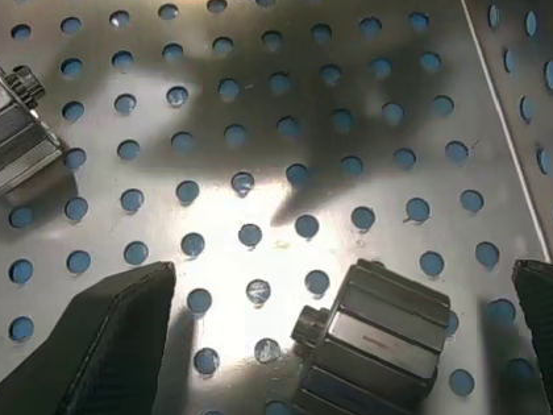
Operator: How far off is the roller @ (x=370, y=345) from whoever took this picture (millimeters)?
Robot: The depth of the roller @ (x=370, y=345) is 98 millimeters.
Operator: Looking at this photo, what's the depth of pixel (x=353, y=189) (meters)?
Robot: From the lens, pixel (x=353, y=189) is about 0.132 meters away.
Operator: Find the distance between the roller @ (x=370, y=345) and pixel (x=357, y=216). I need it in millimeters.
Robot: A string stretched from the roller @ (x=370, y=345) to pixel (x=357, y=216) would measure 39 millimeters.
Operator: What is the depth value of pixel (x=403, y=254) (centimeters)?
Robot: From the viewpoint of this photo, pixel (x=403, y=254) is 12.5 centimeters away.
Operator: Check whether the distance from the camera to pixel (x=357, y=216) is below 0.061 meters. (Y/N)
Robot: N
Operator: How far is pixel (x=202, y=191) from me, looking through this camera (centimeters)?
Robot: Pixel (x=202, y=191) is at a depth of 13.4 centimeters.
